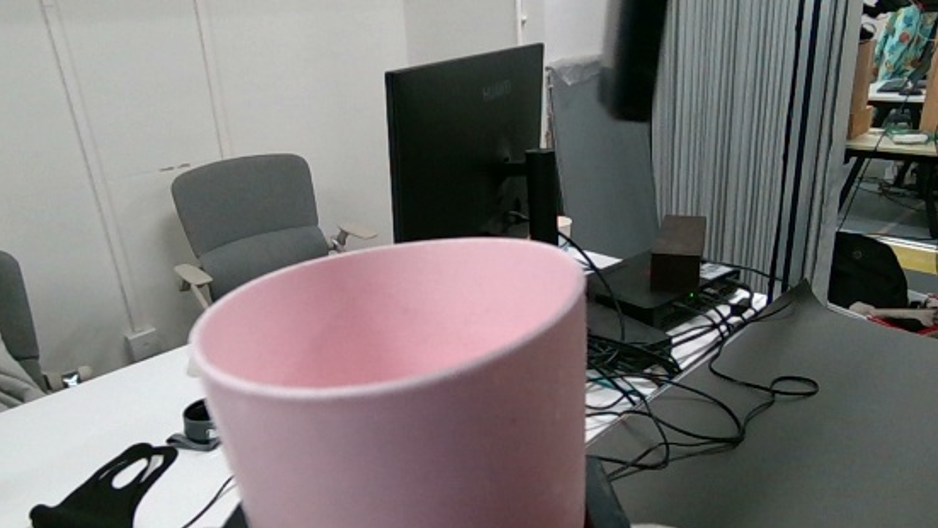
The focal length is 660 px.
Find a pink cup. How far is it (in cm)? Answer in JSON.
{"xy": [397, 387], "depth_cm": 8.5}
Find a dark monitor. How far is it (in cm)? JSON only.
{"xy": [465, 114], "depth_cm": 83.1}
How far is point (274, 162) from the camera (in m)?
2.188
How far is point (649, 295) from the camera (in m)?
1.122
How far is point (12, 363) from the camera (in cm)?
108.9
